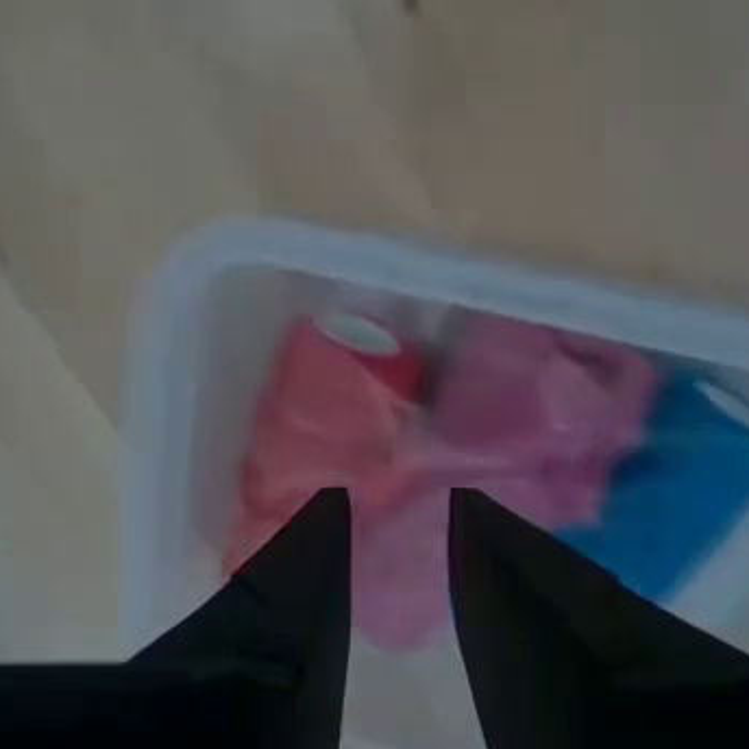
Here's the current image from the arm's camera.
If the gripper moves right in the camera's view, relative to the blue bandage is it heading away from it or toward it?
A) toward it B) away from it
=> A
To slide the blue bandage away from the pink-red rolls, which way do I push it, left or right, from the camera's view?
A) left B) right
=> B
